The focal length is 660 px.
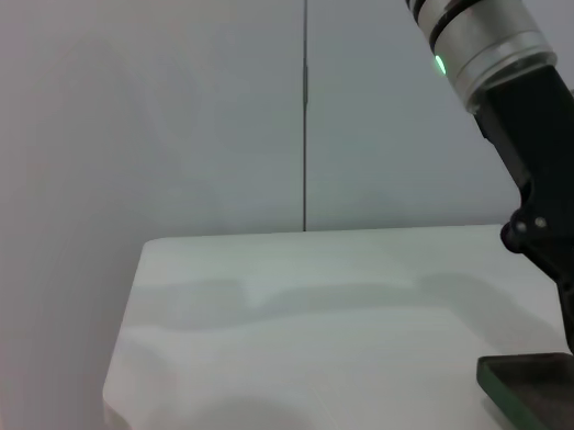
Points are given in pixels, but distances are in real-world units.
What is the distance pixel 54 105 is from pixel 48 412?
38.5 cm

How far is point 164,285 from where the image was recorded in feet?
2.071

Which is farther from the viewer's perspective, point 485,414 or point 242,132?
point 242,132

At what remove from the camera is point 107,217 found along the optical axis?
2.640 feet

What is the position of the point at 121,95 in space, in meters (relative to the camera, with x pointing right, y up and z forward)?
(-0.188, 0.135, 0.769)

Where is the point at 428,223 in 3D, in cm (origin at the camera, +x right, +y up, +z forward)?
(18.5, -1.1, 86.2)

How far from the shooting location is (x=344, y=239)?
0.782 m

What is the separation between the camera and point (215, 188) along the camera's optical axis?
0.811 m

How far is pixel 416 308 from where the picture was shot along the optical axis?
23.05 inches

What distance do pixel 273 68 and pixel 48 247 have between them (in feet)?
1.116

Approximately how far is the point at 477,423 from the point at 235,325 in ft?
0.700

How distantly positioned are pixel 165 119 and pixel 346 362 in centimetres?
41.2

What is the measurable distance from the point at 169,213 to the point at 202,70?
0.175m

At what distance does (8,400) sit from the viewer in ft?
2.766

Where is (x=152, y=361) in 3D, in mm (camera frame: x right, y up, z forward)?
(-98, -106, 488)

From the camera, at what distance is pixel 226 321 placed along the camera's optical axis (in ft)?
1.809

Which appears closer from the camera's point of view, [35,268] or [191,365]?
[191,365]

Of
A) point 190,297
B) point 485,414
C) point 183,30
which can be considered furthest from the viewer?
point 183,30

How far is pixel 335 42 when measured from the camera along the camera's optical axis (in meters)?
0.780

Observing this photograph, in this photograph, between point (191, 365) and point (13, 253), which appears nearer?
point (191, 365)

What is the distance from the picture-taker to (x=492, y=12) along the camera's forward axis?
41.0 cm

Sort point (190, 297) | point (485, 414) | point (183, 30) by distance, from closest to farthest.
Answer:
1. point (485, 414)
2. point (190, 297)
3. point (183, 30)

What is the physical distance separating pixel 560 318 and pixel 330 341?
0.210 m
